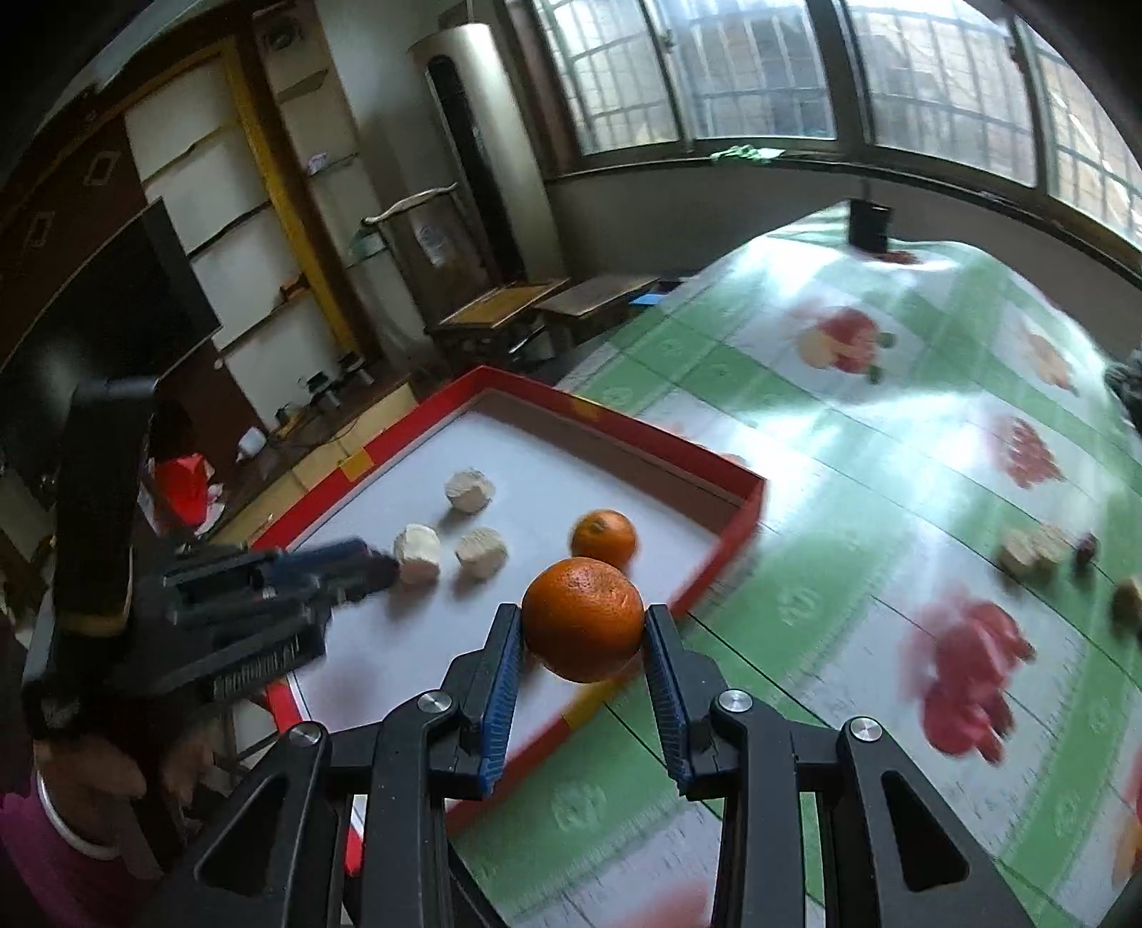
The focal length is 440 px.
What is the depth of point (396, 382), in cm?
159.1
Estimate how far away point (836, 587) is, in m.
0.190
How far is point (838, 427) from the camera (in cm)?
26.4
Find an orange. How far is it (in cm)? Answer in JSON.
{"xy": [580, 619], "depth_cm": 10.8}
